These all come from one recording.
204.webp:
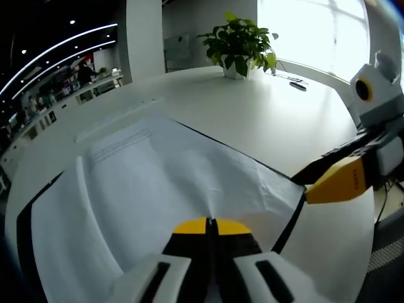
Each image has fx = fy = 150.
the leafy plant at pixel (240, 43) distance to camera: 49.3 centimeters
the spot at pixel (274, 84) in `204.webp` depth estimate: 58.6 centimeters
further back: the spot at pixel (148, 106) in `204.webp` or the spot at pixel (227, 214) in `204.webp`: The spot at pixel (148, 106) in `204.webp`
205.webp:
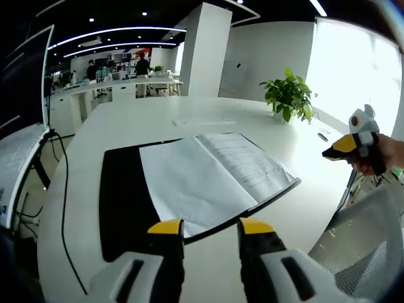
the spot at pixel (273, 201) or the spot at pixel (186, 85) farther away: The spot at pixel (186, 85)
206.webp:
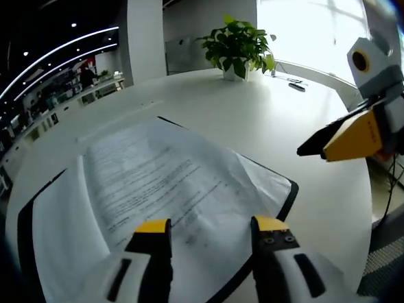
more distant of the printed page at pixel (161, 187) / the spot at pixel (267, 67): The spot at pixel (267, 67)
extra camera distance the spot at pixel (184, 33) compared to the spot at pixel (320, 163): 219.6 centimeters
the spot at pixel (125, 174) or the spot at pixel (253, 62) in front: The spot at pixel (125, 174)
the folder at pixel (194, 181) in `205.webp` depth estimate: 30.7 centimeters
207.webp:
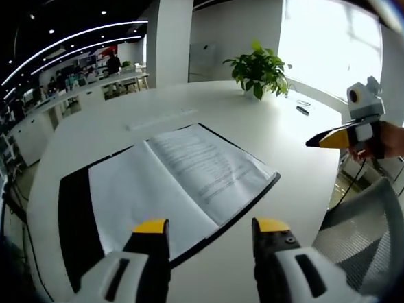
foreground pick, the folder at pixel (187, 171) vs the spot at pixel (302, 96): The folder at pixel (187, 171)
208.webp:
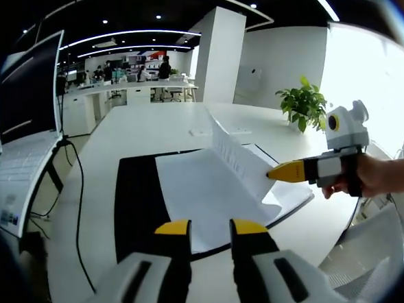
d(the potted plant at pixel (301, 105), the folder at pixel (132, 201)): 96.0 centimeters
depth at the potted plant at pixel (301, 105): 70.6 centimeters
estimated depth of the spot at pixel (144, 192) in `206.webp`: 14.6 centimeters
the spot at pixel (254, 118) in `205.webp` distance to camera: 79.6 centimeters
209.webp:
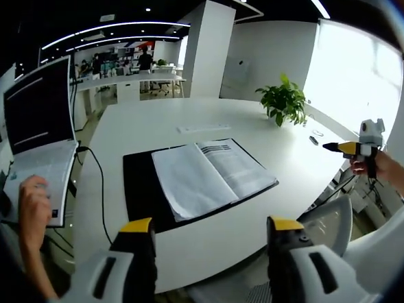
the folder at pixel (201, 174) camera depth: 45.5 centimeters
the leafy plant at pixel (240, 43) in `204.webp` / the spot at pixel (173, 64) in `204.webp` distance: 308.0 centimeters
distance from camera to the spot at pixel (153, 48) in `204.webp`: 213.8 centimeters
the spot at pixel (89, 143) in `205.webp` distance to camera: 39.6 centimeters
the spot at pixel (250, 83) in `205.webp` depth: 287.4 centimeters
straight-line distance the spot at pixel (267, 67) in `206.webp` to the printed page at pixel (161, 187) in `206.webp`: 78.7 centimeters
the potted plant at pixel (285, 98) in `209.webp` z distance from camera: 82.7 centimeters
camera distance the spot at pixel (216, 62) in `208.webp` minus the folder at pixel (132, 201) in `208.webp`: 221.7 centimeters
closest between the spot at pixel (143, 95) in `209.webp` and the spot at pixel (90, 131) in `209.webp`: The spot at pixel (90, 131) in `209.webp`
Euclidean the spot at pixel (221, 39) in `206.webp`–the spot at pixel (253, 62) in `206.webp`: 20.0 centimeters
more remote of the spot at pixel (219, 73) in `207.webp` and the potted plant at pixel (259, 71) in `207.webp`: The spot at pixel (219, 73) in `207.webp`
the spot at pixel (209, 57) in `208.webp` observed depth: 238.5 centimeters
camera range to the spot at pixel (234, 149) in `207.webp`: 36.2 centimeters
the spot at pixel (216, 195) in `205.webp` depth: 27.6 centimeters
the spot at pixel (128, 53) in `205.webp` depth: 356.7 centimeters
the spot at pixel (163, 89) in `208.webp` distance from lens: 412.1 centimeters
